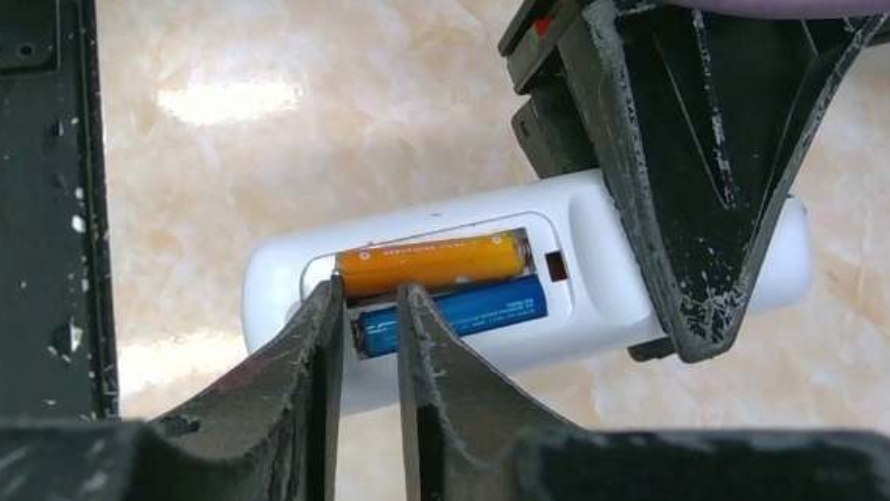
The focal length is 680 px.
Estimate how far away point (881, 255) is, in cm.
43.4
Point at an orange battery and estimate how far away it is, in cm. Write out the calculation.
Position in the image: (468, 259)
Opposite edges: (343, 276), (526, 251)
Apparent size = √((526 − 343)² + (276 − 251)²) = 185 px
True size ≈ 4.3 cm
Distance = focal length × true size / apparent size = 680 × 4.3 / 185 = 15.8 cm
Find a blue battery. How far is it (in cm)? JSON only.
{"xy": [505, 303], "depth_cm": 15.3}
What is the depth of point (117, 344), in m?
0.367
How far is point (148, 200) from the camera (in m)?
0.390
